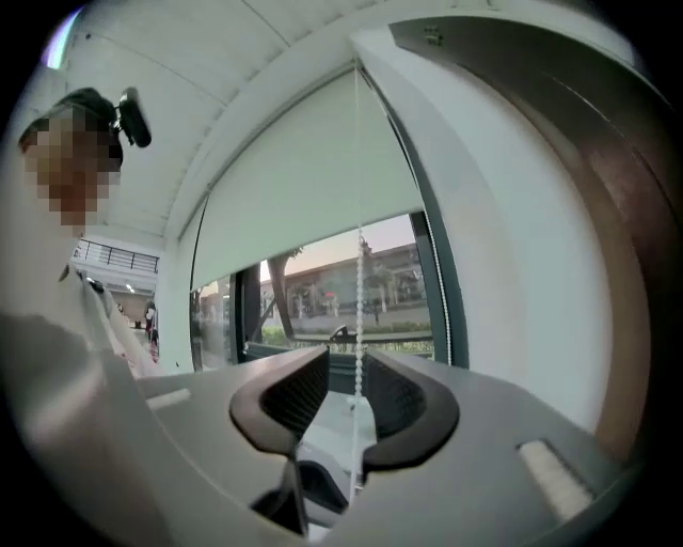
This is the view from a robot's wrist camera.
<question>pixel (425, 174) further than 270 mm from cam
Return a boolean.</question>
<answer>True</answer>
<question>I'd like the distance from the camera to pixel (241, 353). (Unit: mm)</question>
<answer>638</answer>
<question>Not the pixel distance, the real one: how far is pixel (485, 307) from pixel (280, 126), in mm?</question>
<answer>1270</answer>
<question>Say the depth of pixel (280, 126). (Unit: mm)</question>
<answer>756</answer>
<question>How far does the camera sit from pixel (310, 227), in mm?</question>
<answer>463</answer>
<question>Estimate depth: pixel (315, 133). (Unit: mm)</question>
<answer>556</answer>
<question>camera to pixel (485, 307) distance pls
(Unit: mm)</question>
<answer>251</answer>
